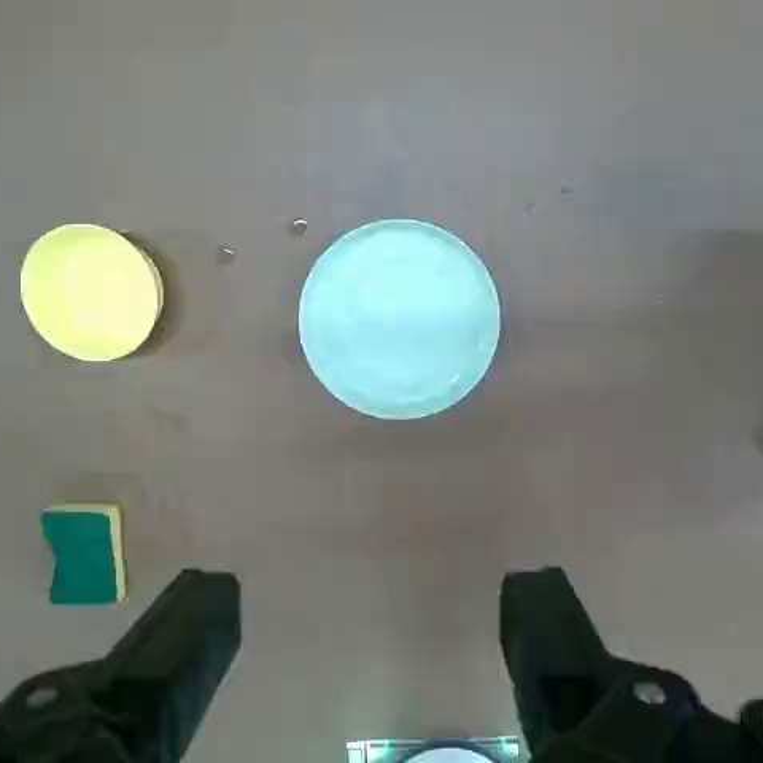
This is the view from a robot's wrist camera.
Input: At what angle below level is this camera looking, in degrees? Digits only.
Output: 75
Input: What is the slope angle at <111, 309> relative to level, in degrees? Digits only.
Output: 1
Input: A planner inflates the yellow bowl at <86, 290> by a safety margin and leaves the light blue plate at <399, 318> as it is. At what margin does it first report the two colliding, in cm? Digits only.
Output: 11.8
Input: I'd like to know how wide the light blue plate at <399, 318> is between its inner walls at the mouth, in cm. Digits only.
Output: 17.2
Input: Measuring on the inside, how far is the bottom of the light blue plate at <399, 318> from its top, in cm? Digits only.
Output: 1.5
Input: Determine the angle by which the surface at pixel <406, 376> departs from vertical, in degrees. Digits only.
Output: 89
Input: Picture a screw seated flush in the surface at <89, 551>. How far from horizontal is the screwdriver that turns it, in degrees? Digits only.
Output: 89
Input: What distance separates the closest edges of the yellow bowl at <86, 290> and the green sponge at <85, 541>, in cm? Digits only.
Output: 15.1
